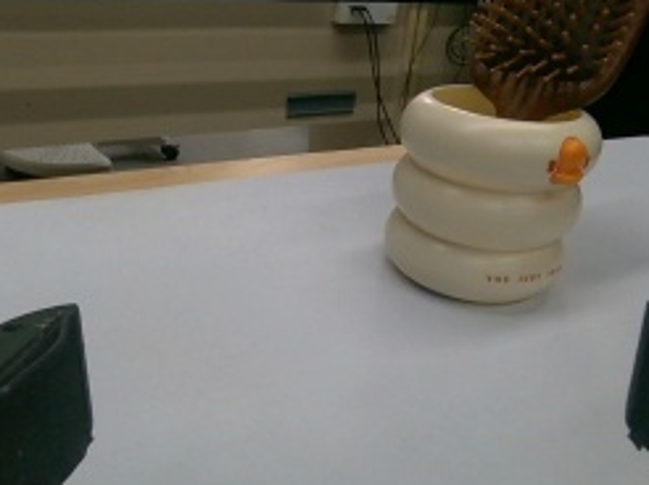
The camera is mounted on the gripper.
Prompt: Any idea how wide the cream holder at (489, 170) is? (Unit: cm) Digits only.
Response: 9.7

